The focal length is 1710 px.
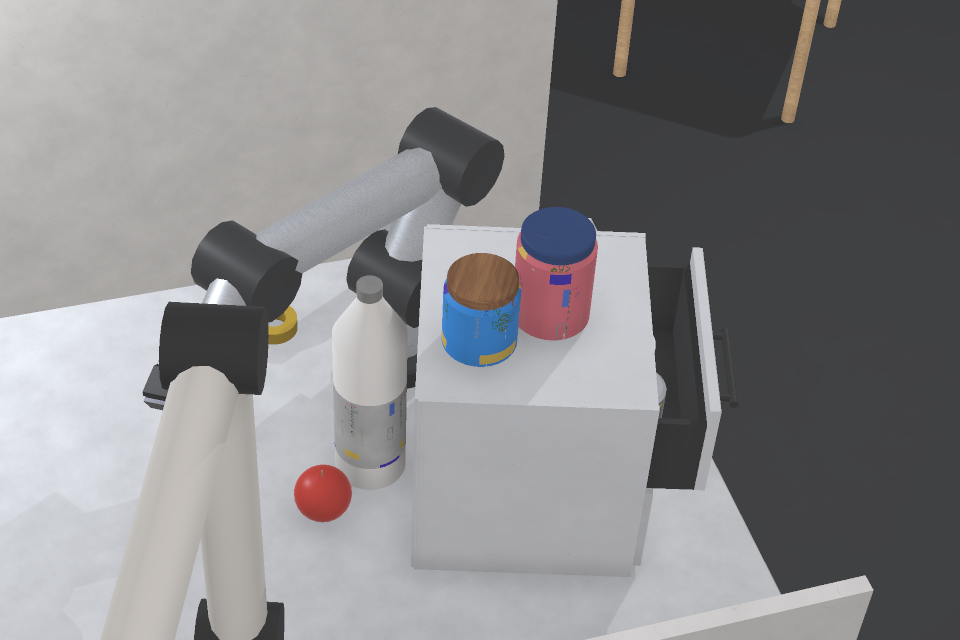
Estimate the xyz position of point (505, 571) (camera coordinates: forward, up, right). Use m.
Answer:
(2.038, -0.299, 0.030)

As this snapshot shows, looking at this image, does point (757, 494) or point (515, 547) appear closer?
point (515, 547)

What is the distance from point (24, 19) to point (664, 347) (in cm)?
94.9

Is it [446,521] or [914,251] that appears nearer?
[446,521]

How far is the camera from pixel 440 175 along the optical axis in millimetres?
2093

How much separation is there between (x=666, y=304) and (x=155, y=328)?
69.7cm

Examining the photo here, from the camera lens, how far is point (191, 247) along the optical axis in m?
2.630

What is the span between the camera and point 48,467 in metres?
2.123

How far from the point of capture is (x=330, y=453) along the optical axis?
215.8 centimetres

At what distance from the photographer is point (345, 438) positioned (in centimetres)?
206.7

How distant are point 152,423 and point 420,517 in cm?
42.0

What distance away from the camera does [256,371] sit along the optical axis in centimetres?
146.5

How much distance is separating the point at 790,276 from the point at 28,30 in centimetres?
161.6

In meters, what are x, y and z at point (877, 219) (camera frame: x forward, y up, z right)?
(3.445, 0.202, 0.799)

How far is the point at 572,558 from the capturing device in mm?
2019

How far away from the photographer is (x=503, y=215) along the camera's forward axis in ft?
9.107
